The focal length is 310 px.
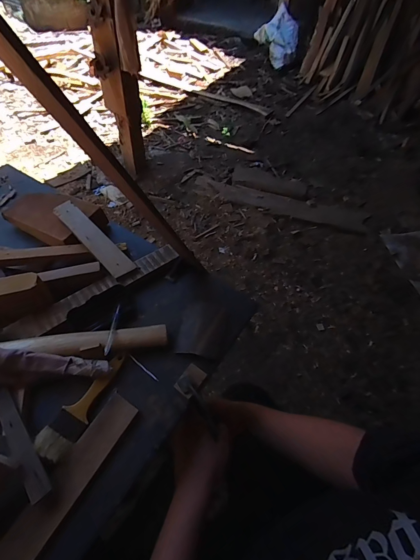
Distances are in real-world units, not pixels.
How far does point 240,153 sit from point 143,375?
7.290 feet

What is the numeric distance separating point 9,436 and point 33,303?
220 millimetres

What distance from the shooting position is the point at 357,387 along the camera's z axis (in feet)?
4.124

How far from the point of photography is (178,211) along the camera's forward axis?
1.868 m

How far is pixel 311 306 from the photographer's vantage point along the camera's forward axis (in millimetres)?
1483

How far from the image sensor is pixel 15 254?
1.905 feet

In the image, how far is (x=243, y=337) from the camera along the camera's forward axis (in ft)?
4.482

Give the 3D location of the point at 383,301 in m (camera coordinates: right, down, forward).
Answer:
(0.850, 0.107, 1.513)

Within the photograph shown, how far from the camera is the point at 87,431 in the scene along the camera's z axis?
43.3cm

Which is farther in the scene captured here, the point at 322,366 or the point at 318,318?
the point at 318,318

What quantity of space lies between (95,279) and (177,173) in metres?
1.728

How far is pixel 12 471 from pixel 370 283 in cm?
163.0

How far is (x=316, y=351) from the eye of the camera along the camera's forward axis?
1.328 meters

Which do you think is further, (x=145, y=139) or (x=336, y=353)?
(x=145, y=139)

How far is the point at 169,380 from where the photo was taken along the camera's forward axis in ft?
1.588

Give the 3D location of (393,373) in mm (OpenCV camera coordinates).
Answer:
(768, 391, 1294)

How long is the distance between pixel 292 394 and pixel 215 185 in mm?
1382

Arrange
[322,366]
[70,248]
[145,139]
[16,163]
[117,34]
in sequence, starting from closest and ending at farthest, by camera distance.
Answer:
1. [70,248]
2. [322,366]
3. [117,34]
4. [16,163]
5. [145,139]

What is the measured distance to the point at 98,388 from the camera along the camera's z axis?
1.538 ft

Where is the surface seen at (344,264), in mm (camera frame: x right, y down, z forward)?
(718, -82, 1653)

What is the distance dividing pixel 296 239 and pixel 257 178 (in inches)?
19.70

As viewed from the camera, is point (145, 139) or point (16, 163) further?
point (145, 139)

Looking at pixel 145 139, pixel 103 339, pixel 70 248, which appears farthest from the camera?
pixel 145 139
